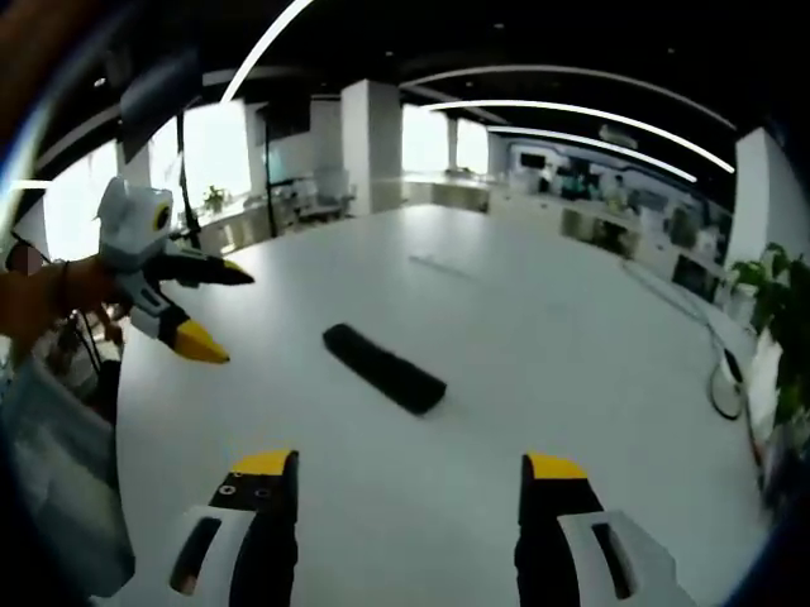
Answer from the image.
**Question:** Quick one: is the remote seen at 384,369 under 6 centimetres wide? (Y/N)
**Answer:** Y

